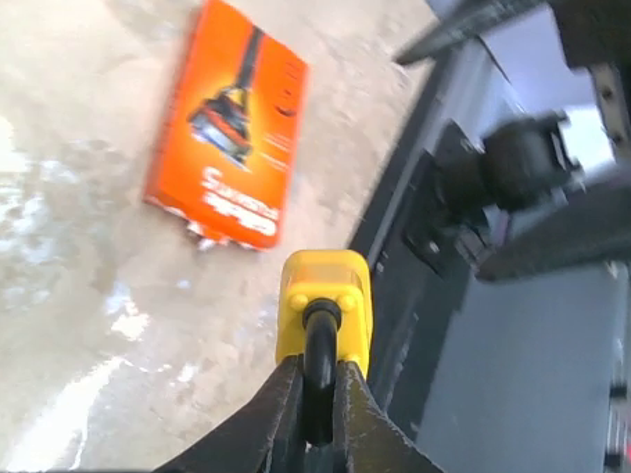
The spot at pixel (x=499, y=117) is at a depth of 75.9 centimetres.
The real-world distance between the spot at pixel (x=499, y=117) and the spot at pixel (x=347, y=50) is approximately 29.9 centimetres.
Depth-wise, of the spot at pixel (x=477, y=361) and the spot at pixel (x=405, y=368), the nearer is the spot at pixel (x=405, y=368).
